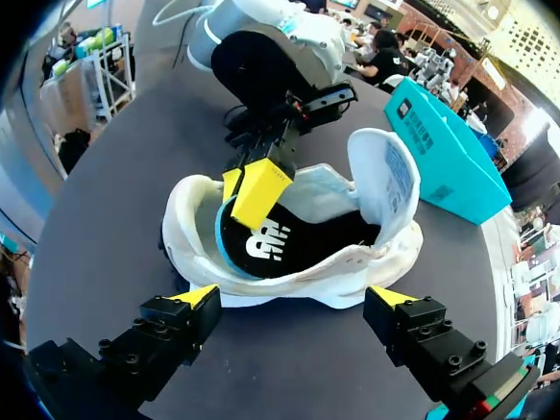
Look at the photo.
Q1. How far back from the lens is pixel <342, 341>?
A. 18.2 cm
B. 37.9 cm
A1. A. 18.2 cm

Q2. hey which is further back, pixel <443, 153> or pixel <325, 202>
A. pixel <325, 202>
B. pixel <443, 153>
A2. B. pixel <443, 153>

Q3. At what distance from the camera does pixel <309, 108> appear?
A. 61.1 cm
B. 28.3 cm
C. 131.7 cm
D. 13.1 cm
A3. D. 13.1 cm

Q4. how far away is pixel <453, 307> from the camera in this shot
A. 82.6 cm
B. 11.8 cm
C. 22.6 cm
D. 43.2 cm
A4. C. 22.6 cm

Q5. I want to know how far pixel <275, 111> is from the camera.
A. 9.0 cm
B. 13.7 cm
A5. B. 13.7 cm

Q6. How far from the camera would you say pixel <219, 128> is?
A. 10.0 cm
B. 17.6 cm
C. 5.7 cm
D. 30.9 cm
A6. D. 30.9 cm

